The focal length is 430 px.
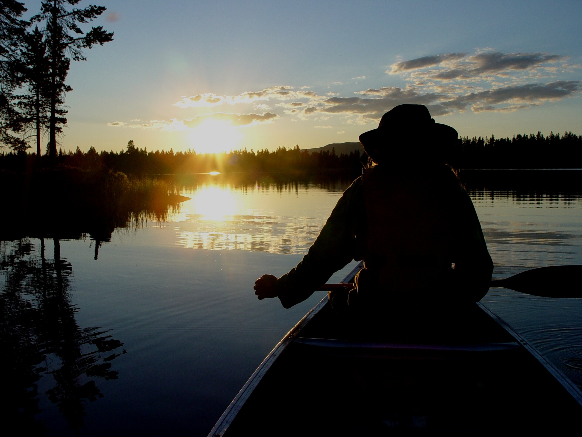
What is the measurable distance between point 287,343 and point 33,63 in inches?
875

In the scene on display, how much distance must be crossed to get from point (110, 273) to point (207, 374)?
4982mm

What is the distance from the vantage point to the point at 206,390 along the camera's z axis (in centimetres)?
420

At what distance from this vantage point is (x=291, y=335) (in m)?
3.48

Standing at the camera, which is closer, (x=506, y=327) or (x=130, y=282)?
(x=506, y=327)

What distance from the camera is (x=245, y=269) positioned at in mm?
9023

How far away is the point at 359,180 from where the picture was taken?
2.54 meters

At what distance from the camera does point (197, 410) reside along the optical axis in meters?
3.86

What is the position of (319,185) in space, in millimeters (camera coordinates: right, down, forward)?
(3177, -3661, 48094)

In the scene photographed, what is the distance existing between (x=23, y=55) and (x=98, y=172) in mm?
6078

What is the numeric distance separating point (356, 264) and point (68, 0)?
24607 millimetres

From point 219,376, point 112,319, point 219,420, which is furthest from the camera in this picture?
point 112,319

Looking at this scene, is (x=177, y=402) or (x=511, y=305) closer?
(x=177, y=402)

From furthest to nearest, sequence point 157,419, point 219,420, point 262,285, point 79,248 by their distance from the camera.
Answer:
point 79,248
point 157,419
point 262,285
point 219,420

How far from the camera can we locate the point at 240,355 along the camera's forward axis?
196 inches

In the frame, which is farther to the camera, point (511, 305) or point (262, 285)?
point (511, 305)

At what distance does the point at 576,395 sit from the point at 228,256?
8426 millimetres

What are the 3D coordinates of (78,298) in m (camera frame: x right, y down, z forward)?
(-3.45, 1.29, 6.95)

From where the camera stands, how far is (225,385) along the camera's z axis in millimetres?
4312

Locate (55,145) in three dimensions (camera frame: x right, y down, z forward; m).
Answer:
(-14.01, -4.32, 25.45)

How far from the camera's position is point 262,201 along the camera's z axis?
27.7 metres

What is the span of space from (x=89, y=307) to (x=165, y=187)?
2117cm

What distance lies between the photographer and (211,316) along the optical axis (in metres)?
6.18
